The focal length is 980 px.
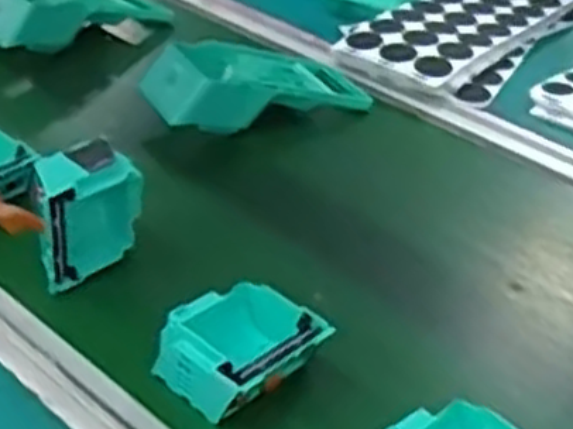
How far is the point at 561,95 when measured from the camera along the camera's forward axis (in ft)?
2.812

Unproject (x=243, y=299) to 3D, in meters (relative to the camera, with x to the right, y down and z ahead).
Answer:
(-0.025, 0.049, 0.566)

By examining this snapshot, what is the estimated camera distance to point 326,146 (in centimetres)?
81.1

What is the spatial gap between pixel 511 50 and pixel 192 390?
552mm

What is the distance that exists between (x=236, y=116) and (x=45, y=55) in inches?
8.74

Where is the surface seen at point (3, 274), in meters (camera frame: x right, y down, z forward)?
(-0.188, 0.040, 0.655)

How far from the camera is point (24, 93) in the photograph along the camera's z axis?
863 mm

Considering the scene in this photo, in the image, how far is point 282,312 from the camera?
555 mm

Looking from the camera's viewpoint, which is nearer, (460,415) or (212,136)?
(460,415)

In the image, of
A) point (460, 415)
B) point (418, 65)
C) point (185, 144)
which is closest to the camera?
point (460, 415)

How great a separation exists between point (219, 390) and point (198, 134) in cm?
31.4

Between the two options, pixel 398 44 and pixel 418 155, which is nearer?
pixel 418 155

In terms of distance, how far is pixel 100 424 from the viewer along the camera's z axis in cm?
53.0

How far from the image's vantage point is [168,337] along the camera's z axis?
54.0 centimetres

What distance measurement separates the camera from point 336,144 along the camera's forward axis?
2.671ft

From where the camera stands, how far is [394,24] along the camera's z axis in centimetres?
93.2

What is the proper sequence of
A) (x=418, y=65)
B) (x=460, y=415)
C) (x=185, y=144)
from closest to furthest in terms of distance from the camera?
(x=460, y=415)
(x=185, y=144)
(x=418, y=65)

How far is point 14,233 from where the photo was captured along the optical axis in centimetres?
66.1

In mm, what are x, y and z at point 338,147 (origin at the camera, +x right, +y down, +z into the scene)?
(43, -56, 811)

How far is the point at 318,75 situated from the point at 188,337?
38.5 centimetres

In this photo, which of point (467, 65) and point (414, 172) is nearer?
point (414, 172)

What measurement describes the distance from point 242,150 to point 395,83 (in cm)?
18.1

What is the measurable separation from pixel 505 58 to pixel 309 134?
0.235 meters
